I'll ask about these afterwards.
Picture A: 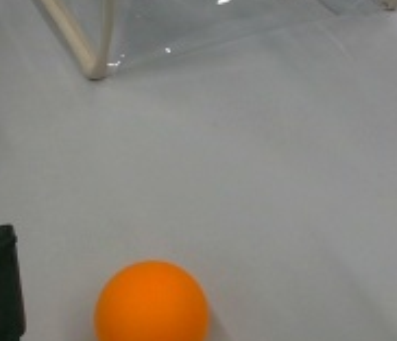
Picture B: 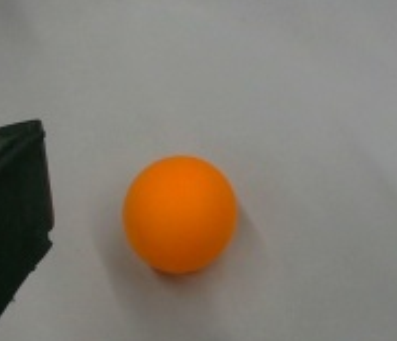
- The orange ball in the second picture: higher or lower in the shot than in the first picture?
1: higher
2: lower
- 1
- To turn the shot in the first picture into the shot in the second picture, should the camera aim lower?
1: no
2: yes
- 2
